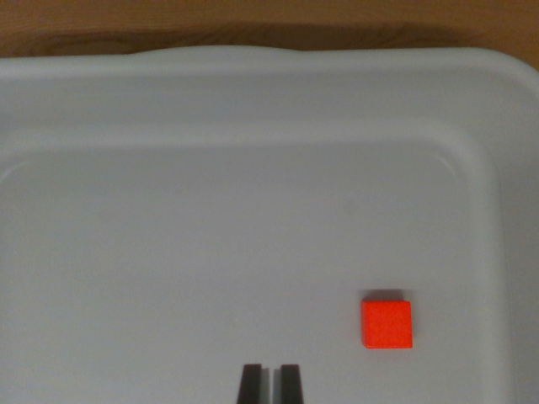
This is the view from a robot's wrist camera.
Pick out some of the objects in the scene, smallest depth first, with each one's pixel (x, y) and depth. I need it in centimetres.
1. red cube: [385, 324]; 49.6 cm
2. gray plastic tray: [173, 222]; 51.9 cm

